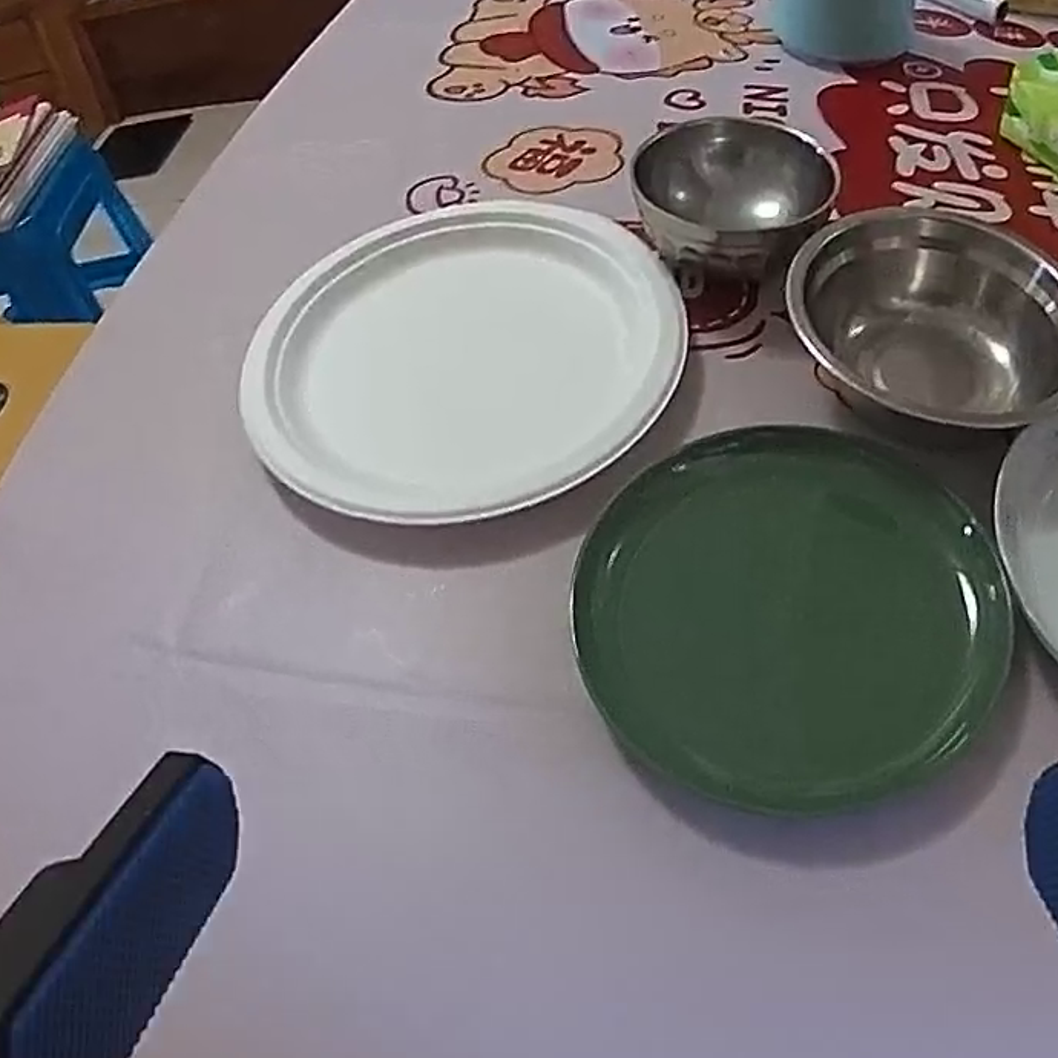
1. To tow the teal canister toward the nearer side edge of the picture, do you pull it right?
Yes
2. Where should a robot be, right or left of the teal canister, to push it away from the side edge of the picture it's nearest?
Right
